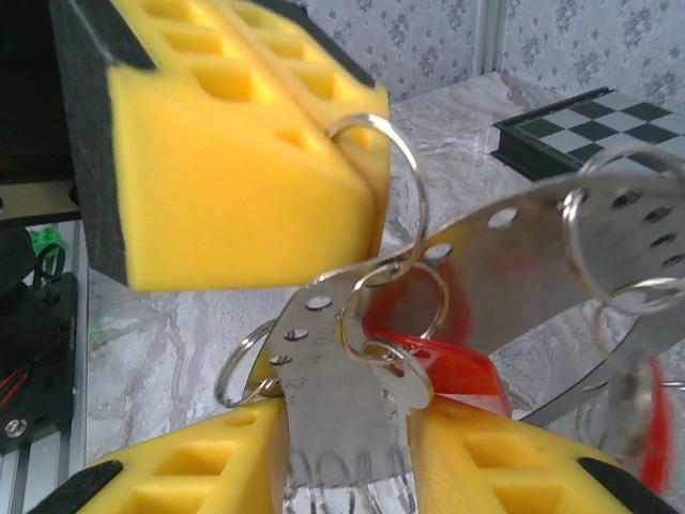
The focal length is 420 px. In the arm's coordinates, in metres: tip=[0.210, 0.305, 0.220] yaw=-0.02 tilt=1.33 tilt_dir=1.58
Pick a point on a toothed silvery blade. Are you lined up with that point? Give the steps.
Toothed silvery blade: pixel (343, 451)
Where the gripper would land if lowered straight down: (348, 415)
Gap right in the picture: about -0.003 m
Gap up in the picture: about -0.002 m
Picture right, in the arm's axes = (cos(yaw), sin(yaw)) = (cos(-0.02), sin(-0.02)) = (1.000, -0.020)
Picture up, in the arm's axes = (-sin(yaw), cos(yaw)) = (0.020, 1.000)
Move = gap right * picture right + gap up * picture up = -0.003 * (1.000, -0.020) + (-0.002) * (0.020, 1.000) = (-0.003, -0.002) m
Target = tip + move = (0.210, 0.305) + (-0.003, -0.002) = (0.207, 0.303) m
Distance to move = sqrt((-0.003)^2 + (-0.002)^2) = 0.004 m
Lined up (within 0.02 m)? 0.004 < 0.02, so yes
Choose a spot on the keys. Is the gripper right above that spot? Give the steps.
Keys: pixel (455, 369)
Where the gripper would land if lowered straight down: (348, 415)
Gap right in the picture: about 0.023 m
Gap up in the picture: about -0.002 m
Picture right, in the arm's axes = (cos(yaw), sin(yaw)) = (cos(-0.02), sin(-0.02)) = (1.000, -0.020)
Picture up, in the arm's axes = (-sin(yaw), cos(yaw)) = (0.020, 1.000)
Move = gap right * picture right + gap up * picture up = 0.023 * (1.000, -0.020) + (-0.002) * (0.020, 1.000) = (0.023, -0.002) m
Target = tip + move = (0.210, 0.305) + (0.023, -0.002) = (0.233, 0.303) m
Distance to move = sqrt(0.023^2 + (-0.002)^2) = 0.023 m
Lined up (within 0.02 m)? 0.023 >= 0.02, so no
